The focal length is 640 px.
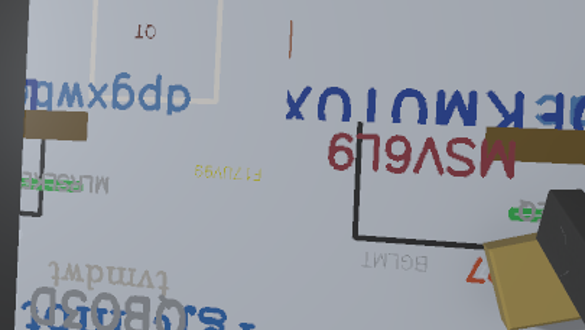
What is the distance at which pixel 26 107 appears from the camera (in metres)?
0.268

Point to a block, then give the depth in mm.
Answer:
(536,280), 218 mm

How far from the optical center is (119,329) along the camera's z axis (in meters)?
0.263

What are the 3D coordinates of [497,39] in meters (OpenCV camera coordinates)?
(0.075, -0.046, 0.236)

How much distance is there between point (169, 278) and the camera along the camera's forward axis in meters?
0.259

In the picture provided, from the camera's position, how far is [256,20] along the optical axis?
9.87 inches

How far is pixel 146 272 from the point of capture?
0.854 feet

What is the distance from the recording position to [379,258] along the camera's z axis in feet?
0.803

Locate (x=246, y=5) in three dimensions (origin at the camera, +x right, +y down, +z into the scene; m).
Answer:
(-0.018, -0.063, 0.251)

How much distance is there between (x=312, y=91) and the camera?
0.812 feet

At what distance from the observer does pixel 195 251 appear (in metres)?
0.257
